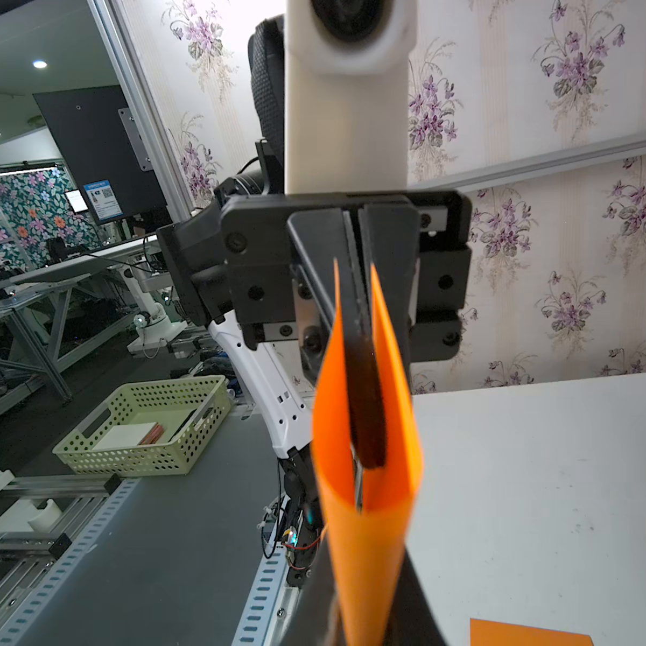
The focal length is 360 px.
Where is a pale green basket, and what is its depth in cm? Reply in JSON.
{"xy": [163, 400], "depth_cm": 89.3}
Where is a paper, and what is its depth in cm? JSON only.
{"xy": [378, 555], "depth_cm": 5.6}
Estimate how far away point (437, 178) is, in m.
0.64
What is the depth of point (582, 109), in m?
0.57
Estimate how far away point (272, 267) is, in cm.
15.3
